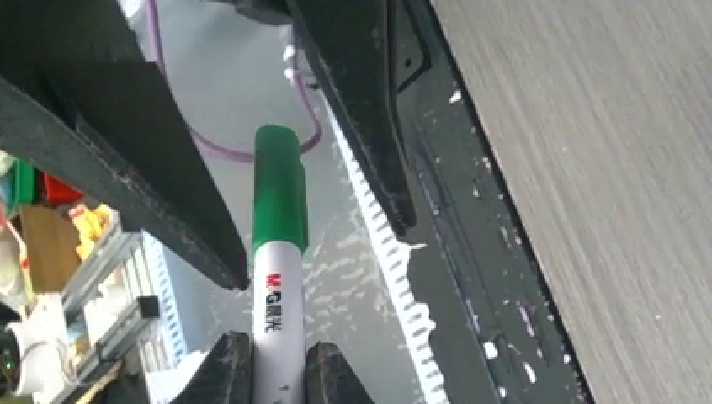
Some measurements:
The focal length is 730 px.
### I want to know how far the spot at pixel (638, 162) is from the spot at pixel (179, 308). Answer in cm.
It's about 56.9 cm.

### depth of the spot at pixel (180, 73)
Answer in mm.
Its depth is about 836 mm.

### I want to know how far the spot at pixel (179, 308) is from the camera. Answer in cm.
83.8 cm, roughly.

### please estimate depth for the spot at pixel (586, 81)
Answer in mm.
I'd say 457 mm.

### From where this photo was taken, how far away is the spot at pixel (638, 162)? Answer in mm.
Somewhere near 431 mm.

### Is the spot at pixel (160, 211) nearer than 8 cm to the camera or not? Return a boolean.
False

